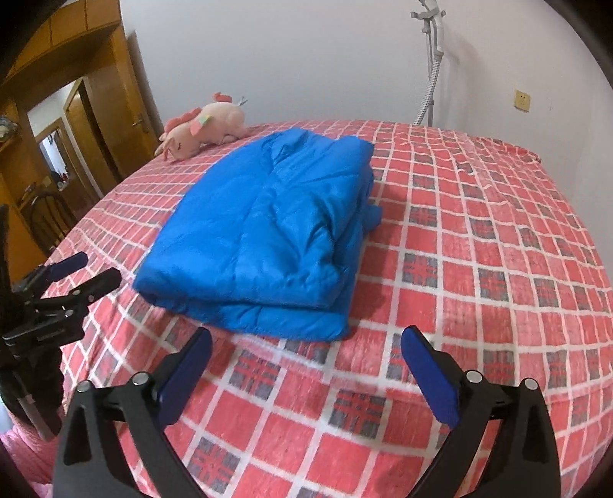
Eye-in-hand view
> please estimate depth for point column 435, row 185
approx. 13.4 inches
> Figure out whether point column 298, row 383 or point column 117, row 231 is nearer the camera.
point column 298, row 383
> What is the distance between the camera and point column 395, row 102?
approx. 32.0 inches
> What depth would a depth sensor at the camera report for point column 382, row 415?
approx. 5.8 inches
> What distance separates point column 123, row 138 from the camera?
approx. 56.6 inches
